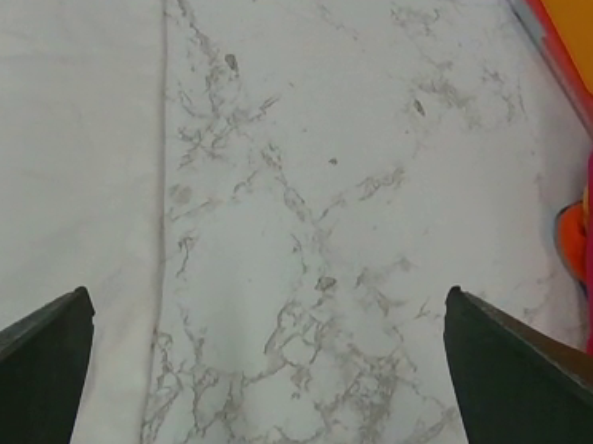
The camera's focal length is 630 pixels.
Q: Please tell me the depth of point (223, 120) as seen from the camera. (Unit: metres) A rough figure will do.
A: 0.38 m from the camera.
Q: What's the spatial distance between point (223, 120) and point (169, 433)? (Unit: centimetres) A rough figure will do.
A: 19 cm or so.
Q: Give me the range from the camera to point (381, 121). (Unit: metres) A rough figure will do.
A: Somewhere near 0.41 m.
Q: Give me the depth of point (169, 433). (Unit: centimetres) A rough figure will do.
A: 29 cm or so.
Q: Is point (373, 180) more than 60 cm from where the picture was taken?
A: No
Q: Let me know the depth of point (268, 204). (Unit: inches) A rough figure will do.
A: Looks like 14 in.
